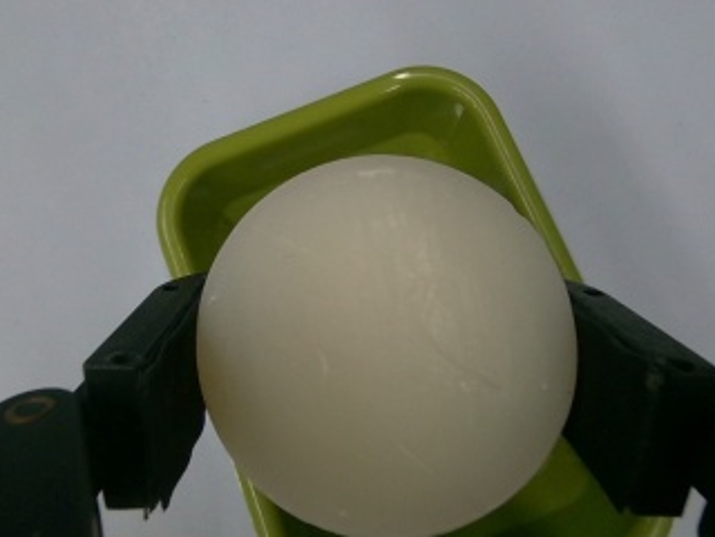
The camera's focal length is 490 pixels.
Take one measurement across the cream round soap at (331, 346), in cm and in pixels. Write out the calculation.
Real size ≈ 6.1 cm
Edge pixels: (197, 346), (575, 346)
Size in pixels = 575 - 197 = 378 px
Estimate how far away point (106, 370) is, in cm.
6.3
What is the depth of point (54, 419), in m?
0.06
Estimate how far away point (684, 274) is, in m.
0.15
